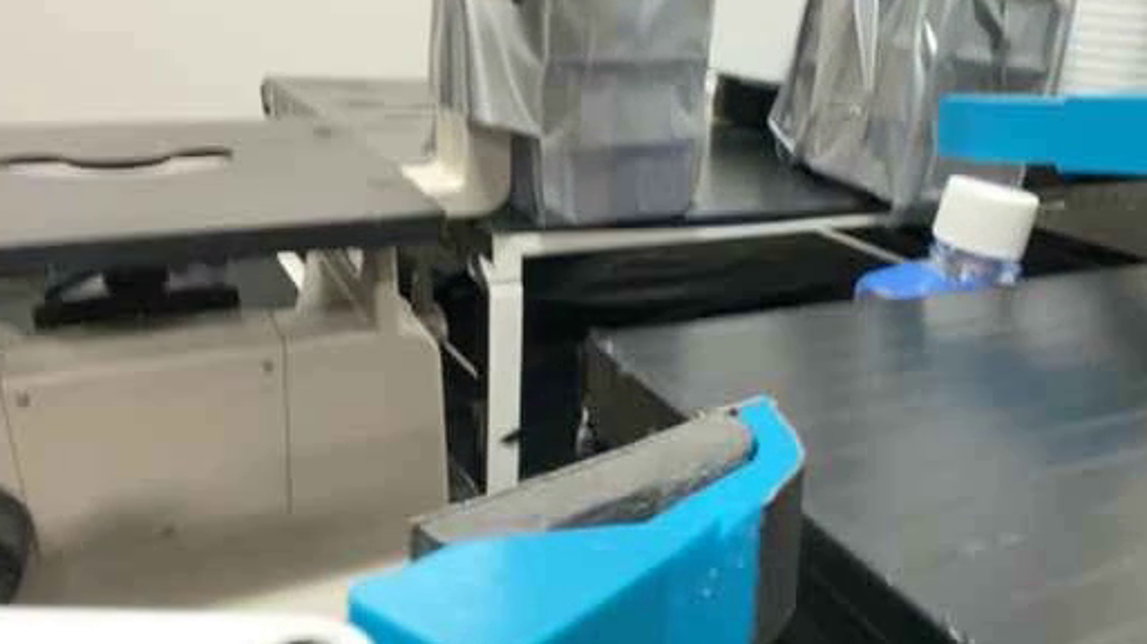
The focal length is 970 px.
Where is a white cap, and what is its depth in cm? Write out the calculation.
Pixel: (982, 220)
Opposite edges: (939, 204), (1031, 232)
Size in the image = sqrt((1031 - 939)**2 + (232 - 204)**2) = 96 px
Real size ~ 4.0 cm
Distance = focal length * real size / size in the image = 970 * 4.0 / 96 = 40.4 cm
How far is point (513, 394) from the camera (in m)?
0.447
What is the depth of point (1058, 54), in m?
0.531
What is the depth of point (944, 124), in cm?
47.8
